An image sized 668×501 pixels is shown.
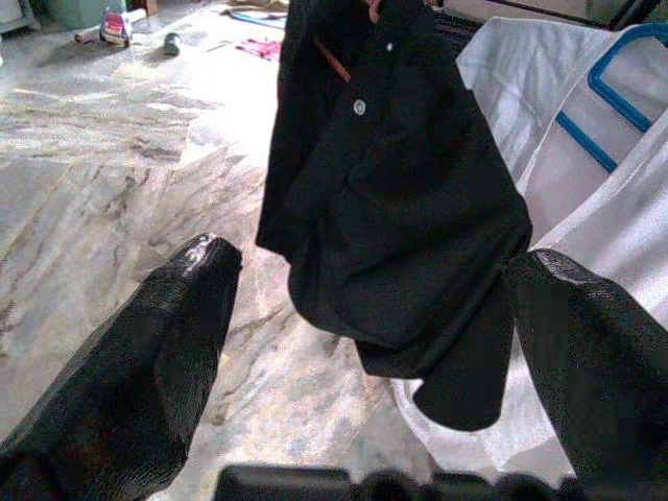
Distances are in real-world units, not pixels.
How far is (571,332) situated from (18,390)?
991mm

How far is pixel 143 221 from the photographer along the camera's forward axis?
113.1cm

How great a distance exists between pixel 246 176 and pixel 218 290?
1290mm

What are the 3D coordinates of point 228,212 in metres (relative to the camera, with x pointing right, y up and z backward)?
(-0.305, 0.094, -1.208)

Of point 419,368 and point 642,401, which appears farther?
point 419,368

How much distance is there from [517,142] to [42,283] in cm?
102.0

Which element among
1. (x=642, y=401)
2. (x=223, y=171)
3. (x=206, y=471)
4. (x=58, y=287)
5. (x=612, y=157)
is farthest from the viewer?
(x=223, y=171)

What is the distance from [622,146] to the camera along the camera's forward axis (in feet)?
1.159

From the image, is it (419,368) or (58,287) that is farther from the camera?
(58,287)

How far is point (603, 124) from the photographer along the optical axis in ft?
1.192

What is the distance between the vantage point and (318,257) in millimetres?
413

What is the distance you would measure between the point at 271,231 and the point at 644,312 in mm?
417

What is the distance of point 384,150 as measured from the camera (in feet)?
1.098

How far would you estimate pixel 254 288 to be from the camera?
1.033 m

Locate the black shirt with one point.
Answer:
[390, 199]

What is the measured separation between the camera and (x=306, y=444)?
31.40 inches

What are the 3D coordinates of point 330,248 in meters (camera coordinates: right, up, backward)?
(-0.004, -0.003, -0.390)

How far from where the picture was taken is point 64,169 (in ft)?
4.042
